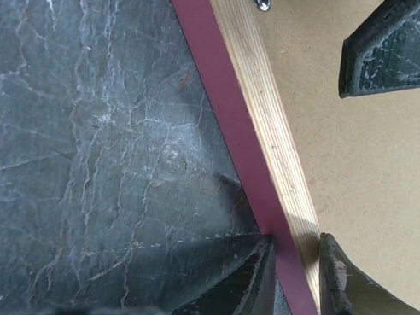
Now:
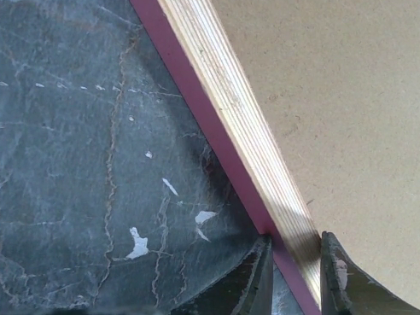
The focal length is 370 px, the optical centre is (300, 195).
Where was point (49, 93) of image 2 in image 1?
[184, 249]
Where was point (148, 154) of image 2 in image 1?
hidden
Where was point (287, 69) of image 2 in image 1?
[339, 202]
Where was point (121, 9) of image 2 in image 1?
[235, 176]
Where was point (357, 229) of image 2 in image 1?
out of view
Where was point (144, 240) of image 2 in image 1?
out of view
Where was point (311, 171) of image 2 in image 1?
hidden
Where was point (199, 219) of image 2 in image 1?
out of view
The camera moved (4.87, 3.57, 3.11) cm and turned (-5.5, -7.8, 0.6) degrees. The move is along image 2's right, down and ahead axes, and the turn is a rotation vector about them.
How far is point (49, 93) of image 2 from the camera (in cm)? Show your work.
Same point in image 1: (184, 249)
Lens distortion: small
Corrected for the turn = (184, 249) rotated by (5.5, 7.8, -0.6) degrees = (239, 213)
Parallax in x = 239 - 49 = 190 px
Pixels from centre = 239 - 300 = -61 px
Depth = (focal length · move right - pixels from centre · move ahead) / parallax = (370 · 4.87 - (-61) · 3.11) / 190 = (1801.9 - (-189.71)) / 190 = 1991.61 / 190 = 10.5 cm
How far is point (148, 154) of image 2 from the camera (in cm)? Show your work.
Same point in image 1: hidden, so can't triangulate
Depth ≈ 12.3 cm
